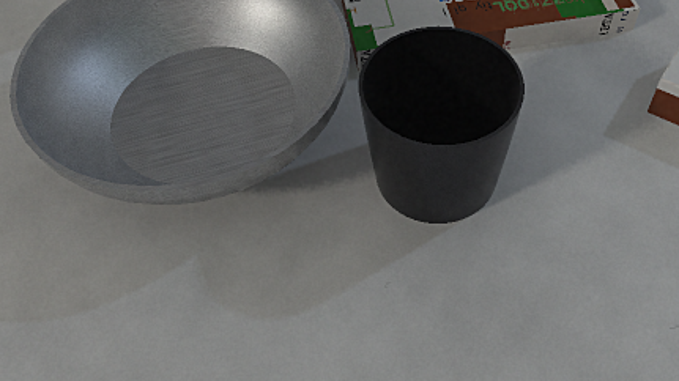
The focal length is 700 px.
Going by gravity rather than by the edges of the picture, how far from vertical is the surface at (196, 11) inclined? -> 44 deg
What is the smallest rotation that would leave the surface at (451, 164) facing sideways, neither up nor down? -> 4 deg
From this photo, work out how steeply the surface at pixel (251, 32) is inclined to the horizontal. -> 39 deg
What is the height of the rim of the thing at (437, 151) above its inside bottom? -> 4 cm
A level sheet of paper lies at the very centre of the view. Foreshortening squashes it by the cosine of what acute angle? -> 35 deg
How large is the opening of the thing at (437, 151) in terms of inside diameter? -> 5 cm
